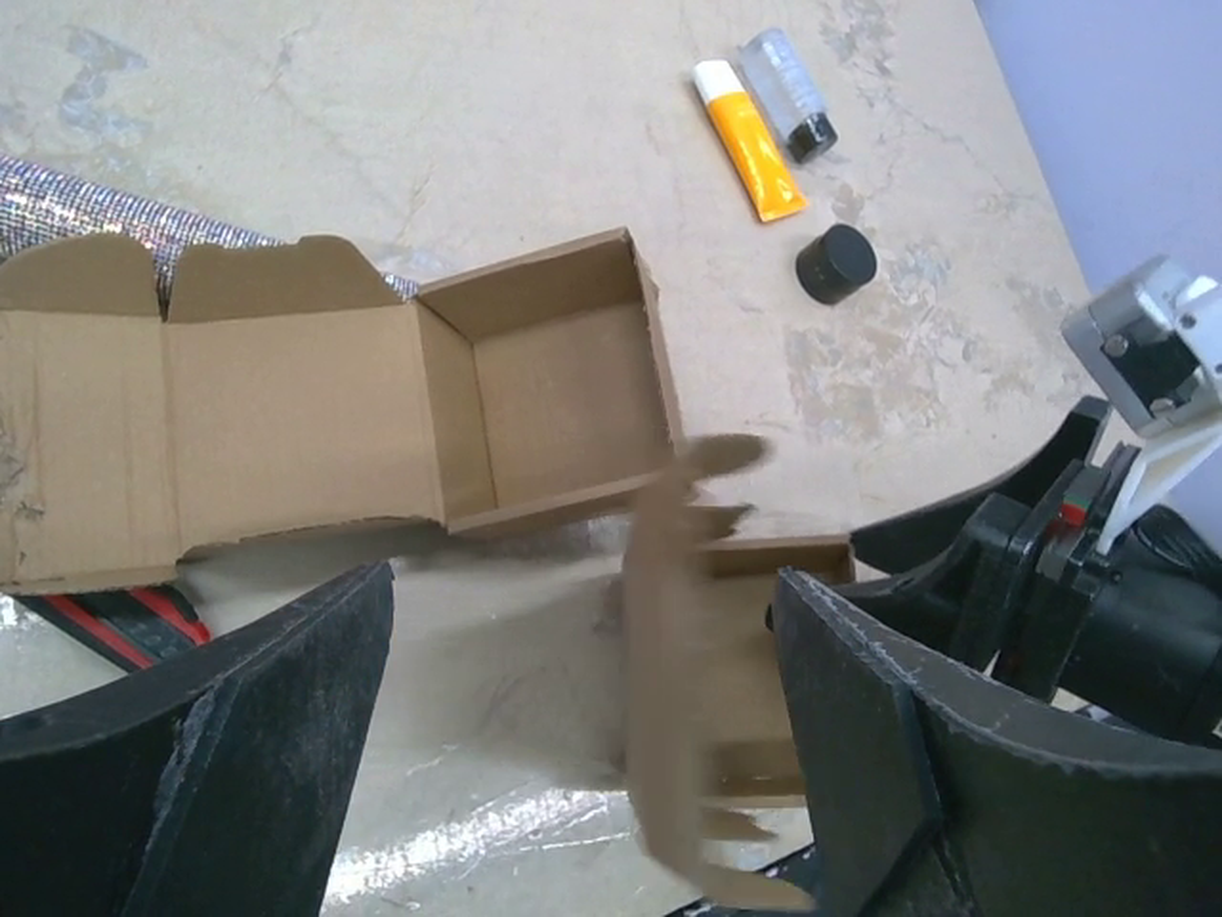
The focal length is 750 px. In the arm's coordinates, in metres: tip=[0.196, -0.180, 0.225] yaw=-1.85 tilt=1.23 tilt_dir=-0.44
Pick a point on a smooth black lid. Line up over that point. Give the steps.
Smooth black lid: pixel (837, 262)
Where the gripper would land: (399, 672)
Gap right in the picture ~ 0.247 m
Gap up in the picture ~ 0.267 m
Picture right, in the arm's axes = (cos(yaw), sin(yaw)) = (cos(-1.85), sin(-1.85)) = (-0.276, -0.961)
Picture up, in the arm's axes = (-sin(yaw), cos(yaw)) = (0.961, -0.276)
Move = gap right * picture right + gap up * picture up = 0.247 * (-0.276, -0.961) + 0.267 * (0.961, -0.276) = (0.188, -0.311) m
Goal = tip + move = (0.196, -0.180) + (0.188, -0.311) = (0.384, -0.491) m
Distance to move = sqrt(0.188**2 + (-0.311)**2) = 0.363 m
Lined up before the move (within 0.02 m)? 0.363 >= 0.02, so no
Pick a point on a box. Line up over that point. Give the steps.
Box: pixel (294, 400)
Where the gripper would land: (399, 672)
Gap right in the picture ~ -0.060 m
Gap up in the picture ~ 0.104 m
Picture right, in the arm's axes = (cos(yaw), sin(yaw)) = (cos(-1.85), sin(-1.85)) = (-0.276, -0.961)
Picture up, in the arm's axes = (-sin(yaw), cos(yaw)) = (0.961, -0.276)
Move = gap right * picture right + gap up * picture up = -0.060 * (-0.276, -0.961) + 0.104 * (0.961, -0.276) = (0.117, 0.029) m
Goal = tip + move = (0.196, -0.180) + (0.117, 0.029) = (0.313, -0.151) m
Distance to move = sqrt(0.117**2 + 0.029**2) = 0.121 m
Lined up before the move (within 0.02 m)? 0.121 >= 0.02, so no
